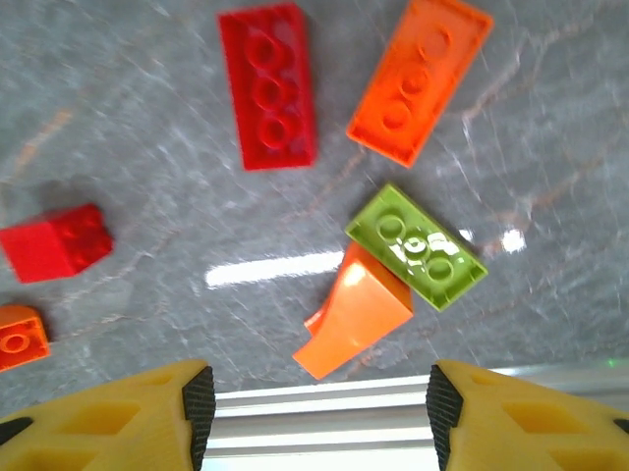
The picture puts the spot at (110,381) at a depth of 0.27 m.
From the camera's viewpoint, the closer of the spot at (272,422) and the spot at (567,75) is the spot at (567,75).
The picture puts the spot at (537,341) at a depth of 0.20 m.
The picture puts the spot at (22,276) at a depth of 0.21 m.
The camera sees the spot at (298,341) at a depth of 0.23 m.
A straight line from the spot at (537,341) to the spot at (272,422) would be 0.17 m long.
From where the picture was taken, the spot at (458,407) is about 0.07 m away.
